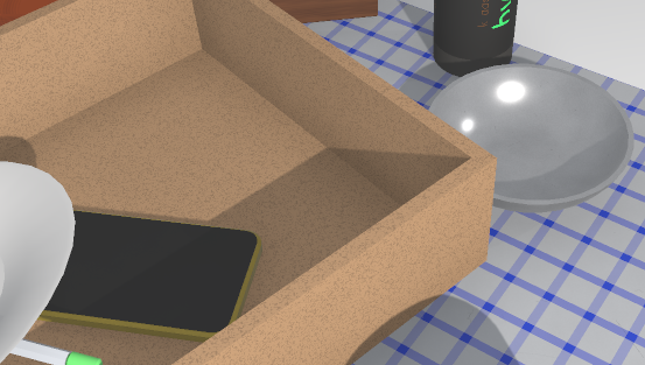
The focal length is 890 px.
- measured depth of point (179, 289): 448 millimeters
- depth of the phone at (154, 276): 455 millimeters
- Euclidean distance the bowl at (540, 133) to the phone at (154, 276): 236 millimeters
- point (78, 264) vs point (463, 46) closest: point (78, 264)
